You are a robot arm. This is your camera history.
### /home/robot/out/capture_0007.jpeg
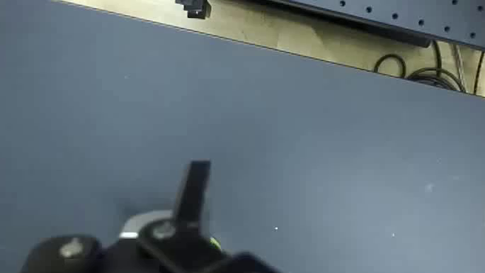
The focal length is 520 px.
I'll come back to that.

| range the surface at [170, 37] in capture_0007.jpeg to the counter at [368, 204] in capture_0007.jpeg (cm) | 31 |
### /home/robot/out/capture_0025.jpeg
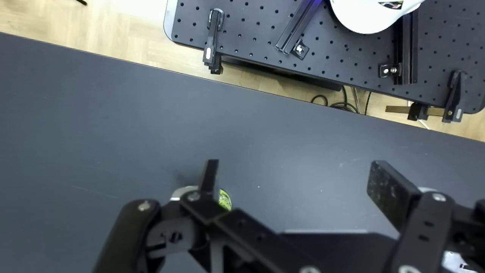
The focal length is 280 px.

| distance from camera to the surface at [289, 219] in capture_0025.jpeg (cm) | 65 |
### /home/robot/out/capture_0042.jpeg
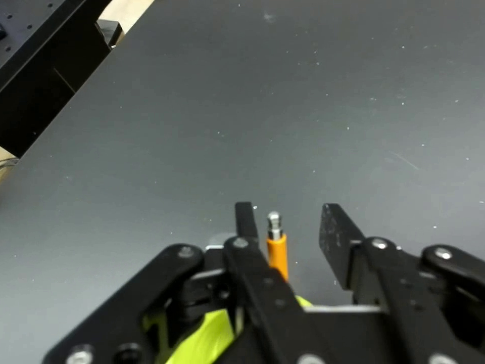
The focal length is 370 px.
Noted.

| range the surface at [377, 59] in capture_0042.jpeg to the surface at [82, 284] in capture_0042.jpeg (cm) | 31 |
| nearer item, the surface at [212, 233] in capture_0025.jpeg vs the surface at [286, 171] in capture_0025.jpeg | surface at [212, 233] in capture_0025.jpeg |
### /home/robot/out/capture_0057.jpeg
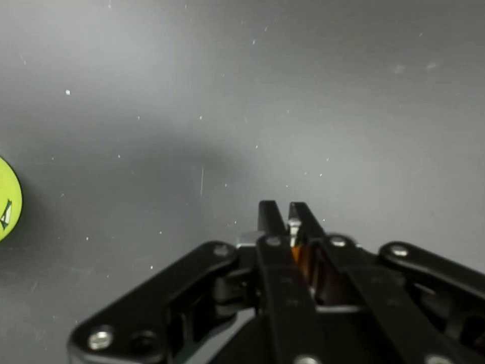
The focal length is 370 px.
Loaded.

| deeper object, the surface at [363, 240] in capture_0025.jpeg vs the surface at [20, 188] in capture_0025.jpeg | surface at [20, 188] in capture_0025.jpeg |
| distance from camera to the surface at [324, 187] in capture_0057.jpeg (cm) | 32 |
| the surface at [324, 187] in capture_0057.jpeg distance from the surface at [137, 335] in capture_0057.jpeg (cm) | 25 |
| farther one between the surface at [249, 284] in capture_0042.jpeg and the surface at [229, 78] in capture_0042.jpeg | surface at [229, 78] in capture_0042.jpeg |
